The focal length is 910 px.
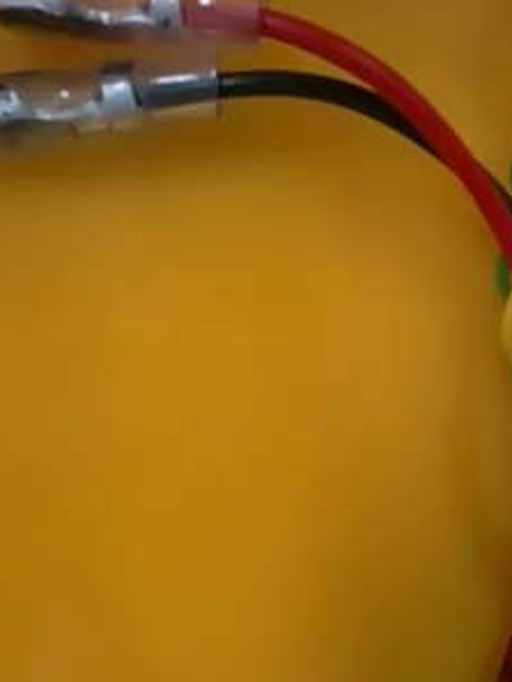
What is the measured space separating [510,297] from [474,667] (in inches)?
1.53

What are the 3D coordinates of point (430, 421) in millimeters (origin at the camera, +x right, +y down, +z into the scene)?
(17, 8, 86)

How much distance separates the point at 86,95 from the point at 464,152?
0.031 metres

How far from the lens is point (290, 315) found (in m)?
0.084

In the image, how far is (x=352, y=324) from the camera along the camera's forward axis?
0.084 metres

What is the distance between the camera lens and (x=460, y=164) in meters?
0.076

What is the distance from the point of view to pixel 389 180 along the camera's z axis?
8.1 cm

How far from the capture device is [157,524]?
0.088m

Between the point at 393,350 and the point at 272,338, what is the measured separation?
11 millimetres

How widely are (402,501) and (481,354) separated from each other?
0.016 m

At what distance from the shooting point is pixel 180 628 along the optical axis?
0.297 feet

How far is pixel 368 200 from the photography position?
0.081 m

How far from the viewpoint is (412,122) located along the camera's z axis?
2.94 inches

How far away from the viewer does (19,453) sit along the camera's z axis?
8.7 cm

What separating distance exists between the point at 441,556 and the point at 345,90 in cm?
4.5

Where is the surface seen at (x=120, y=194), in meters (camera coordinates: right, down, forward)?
(-0.012, -0.013, 0.081)

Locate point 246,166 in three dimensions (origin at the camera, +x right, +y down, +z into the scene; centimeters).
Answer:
(-0.1, -1.5, 8.1)

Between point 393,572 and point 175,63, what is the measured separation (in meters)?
0.052
